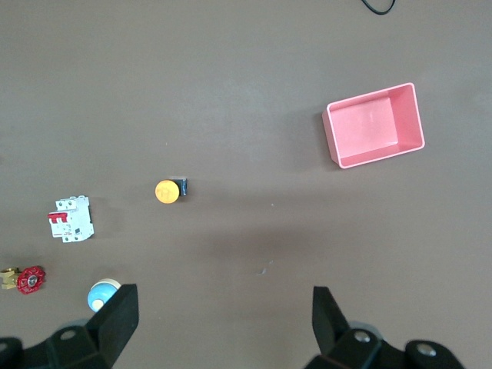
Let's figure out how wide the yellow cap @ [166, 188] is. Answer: 3.7 cm
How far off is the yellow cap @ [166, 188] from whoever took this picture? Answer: 48.5 cm
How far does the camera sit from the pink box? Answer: 54.5 cm
